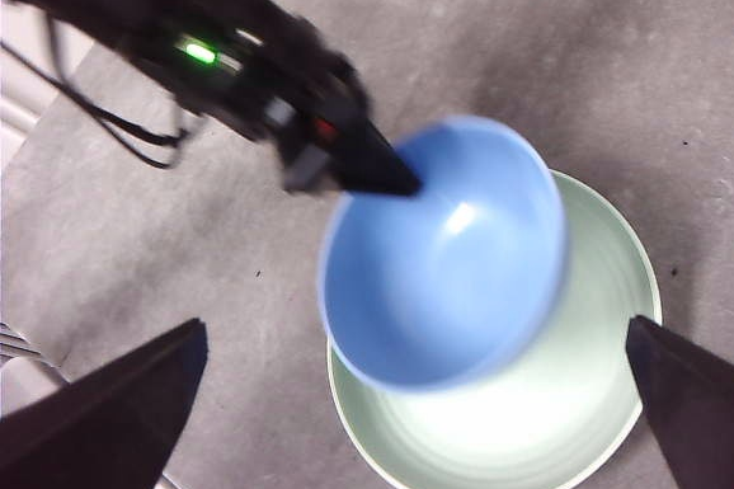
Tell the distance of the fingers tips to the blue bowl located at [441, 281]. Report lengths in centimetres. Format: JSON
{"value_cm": 20.7}

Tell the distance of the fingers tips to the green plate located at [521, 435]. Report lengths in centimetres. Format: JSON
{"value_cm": 22.1}

